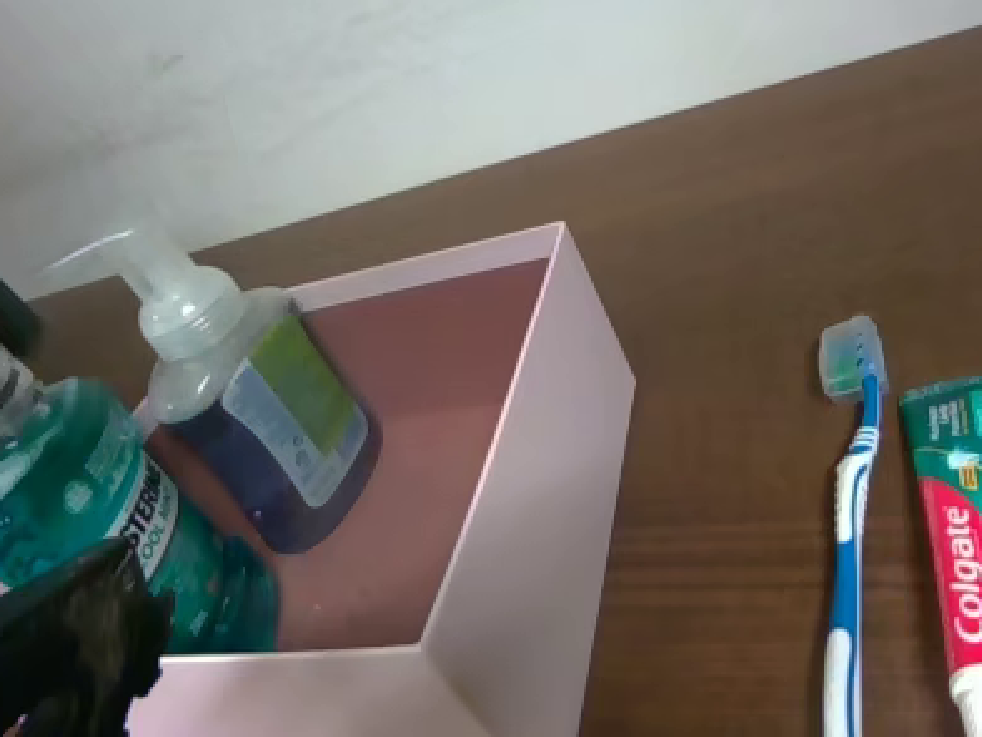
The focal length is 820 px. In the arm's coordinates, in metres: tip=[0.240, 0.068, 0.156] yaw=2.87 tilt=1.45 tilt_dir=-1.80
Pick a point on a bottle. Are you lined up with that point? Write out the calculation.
Bottle: pixel (68, 487)
Spot straight below the gripper: below the picture
Offset right in the picture: about -0.188 m
Offset up in the picture: about 0.127 m
Picture right, in the arm's axes = (cos(yaw), sin(yaw)) = (cos(2.87), sin(2.87)) = (-0.963, 0.268)
Picture up, in the arm's axes = (-sin(yaw), cos(yaw)) = (-0.268, -0.963)
Move = offset right * picture right + offset up * picture up = -0.188 * (-0.963, 0.268) + 0.127 * (-0.268, -0.963) = (0.147, -0.173) m
Goal = tip + move = (0.240, 0.068) + (0.147, -0.173) = (0.387, -0.105) m
Length of the move = sqrt(0.147^2 + (-0.173)^2) = 0.227 m
Lined up (within 0.02 m)? 0.227 >= 0.02, so no
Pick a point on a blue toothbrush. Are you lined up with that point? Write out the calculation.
Blue toothbrush: pixel (852, 372)
Spot straight below the gripper: below the picture
Offset right in the picture: about 0.070 m
Offset up in the picture: about 0.190 m
Picture right, in the arm's axes = (cos(yaw), sin(yaw)) = (cos(2.87), sin(2.87)) = (-0.963, 0.268)
Picture up, in the arm's axes = (-sin(yaw), cos(yaw)) = (-0.268, -0.963)
Move = offset right * picture right + offset up * picture up = 0.070 * (-0.963, 0.268) + 0.190 * (-0.268, -0.963) = (-0.118, -0.164) m
Goal = tip + move = (0.240, 0.068) + (-0.118, -0.164) = (0.122, -0.096) m
Length of the move = sqrt((-0.118)^2 + (-0.164)^2) = 0.202 m
Lined up (within 0.02 m)? 0.202 >= 0.02, so no
